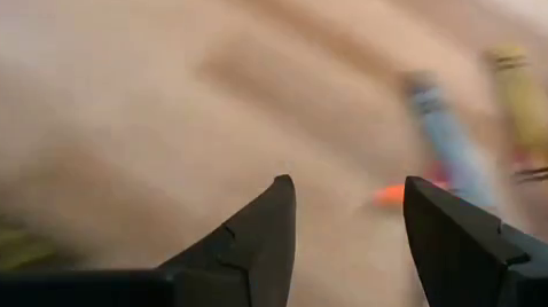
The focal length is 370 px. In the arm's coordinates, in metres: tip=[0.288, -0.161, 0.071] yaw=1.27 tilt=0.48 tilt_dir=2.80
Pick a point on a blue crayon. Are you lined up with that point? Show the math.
Blue crayon: pixel (440, 128)
Spot straight below the gripper: (337, 182)
Gap right in the image ≈ 0.054 m
Gap up in the image ≈ 0.028 m
Image right, in the arm's axes = (cos(yaw), sin(yaw)) = (cos(1.27), sin(1.27)) = (0.296, 0.955)
Image up, in the arm's axes = (-sin(yaw), cos(yaw)) = (-0.955, 0.296)
Move = gap right × image right + gap up × image up = 0.054 × (0.296, 0.955) + 0.028 × (-0.955, 0.296) = (-0.011, 0.060) m
New position = tip + move = (0.288, -0.161) + (-0.011, 0.060) = (0.277, -0.101) m
Length of the move = √((-0.011)² + 0.060²) = 0.061 m
Lined up (within 0.02 m)? 0.061 ≥ 0.02, so no
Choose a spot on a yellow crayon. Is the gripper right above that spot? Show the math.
Yellow crayon: pixel (524, 94)
Spot straight below the gripper: (337, 182)
Gap right in the image ≈ 0.103 m
Gap up in the image ≈ 0.048 m
Image right, in the arm's axes = (cos(yaw), sin(yaw)) = (cos(1.27), sin(1.27)) = (0.296, 0.955)
Image up, in the arm's axes = (-sin(yaw), cos(yaw)) = (-0.955, 0.296)
Move = gap right × image right + gap up × image up = 0.103 × (0.296, 0.955) + 0.048 × (-0.955, 0.296) = (-0.015, 0.113) m
New position = tip + move = (0.288, -0.161) + (-0.015, 0.113) = (0.273, -0.048) m
Length of the move = √((-0.015)² + 0.113²) = 0.114 m
Lined up (within 0.02 m)? 0.114 ≥ 0.02, so no
